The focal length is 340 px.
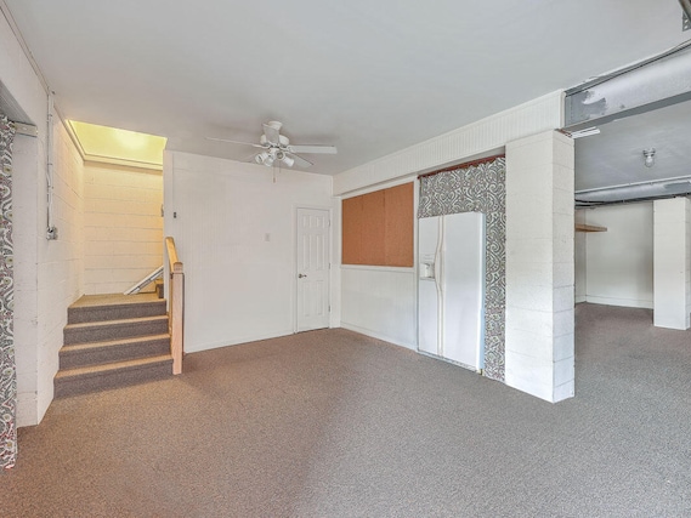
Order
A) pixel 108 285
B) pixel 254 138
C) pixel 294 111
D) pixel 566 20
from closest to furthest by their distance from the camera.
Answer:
pixel 566 20 → pixel 294 111 → pixel 254 138 → pixel 108 285

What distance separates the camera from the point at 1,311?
2310mm

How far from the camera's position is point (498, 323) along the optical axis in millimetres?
3600

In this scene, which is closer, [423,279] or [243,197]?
[423,279]

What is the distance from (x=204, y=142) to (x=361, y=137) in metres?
1.99

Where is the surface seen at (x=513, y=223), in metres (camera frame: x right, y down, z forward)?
(1.67, -0.35, 3.29)

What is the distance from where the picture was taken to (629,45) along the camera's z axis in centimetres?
222

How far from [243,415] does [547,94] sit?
12.6 feet

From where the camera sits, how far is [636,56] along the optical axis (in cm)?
233

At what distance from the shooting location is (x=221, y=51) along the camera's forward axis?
2.40 meters

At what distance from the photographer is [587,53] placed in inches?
91.4

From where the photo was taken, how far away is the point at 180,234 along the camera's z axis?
186 inches

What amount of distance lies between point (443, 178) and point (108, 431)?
13.8 ft

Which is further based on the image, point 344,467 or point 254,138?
point 254,138

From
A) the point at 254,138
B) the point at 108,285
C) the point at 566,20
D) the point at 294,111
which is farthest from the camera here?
the point at 108,285

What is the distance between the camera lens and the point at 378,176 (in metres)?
5.02

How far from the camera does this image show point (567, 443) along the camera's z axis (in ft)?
7.73

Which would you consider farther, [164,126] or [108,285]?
[108,285]

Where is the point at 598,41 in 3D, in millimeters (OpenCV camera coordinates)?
(1691, -1453, 2188)

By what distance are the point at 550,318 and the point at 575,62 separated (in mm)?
2064

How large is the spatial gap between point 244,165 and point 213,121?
1.54 m

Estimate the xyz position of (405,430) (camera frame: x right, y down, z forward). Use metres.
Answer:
(0.46, 1.32, 2.58)

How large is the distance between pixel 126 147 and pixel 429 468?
5817 mm
